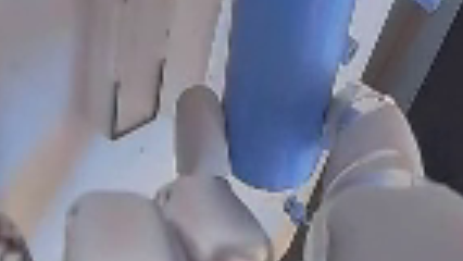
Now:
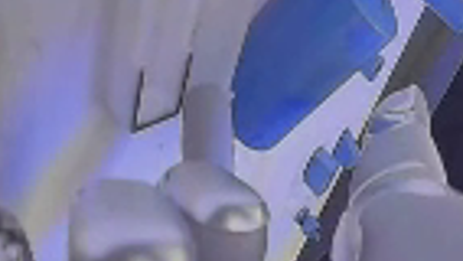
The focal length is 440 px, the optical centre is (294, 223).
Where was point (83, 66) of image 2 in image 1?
[61, 83]
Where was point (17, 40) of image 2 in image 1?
out of view
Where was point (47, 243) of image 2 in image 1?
[39, 252]
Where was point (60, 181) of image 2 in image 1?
[47, 192]
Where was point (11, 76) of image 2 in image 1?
out of view
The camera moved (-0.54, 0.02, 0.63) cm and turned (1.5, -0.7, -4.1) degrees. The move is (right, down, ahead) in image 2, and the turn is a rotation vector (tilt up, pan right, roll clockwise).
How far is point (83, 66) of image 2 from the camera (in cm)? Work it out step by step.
Match in image 1: (61, 83)
Lens distortion: too large to triangulate
Depth by eye ≈ 10.6 cm
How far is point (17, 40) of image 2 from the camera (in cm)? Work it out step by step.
Match in image 1: out of view, so can't triangulate
Depth by eye ≈ 8.5 cm
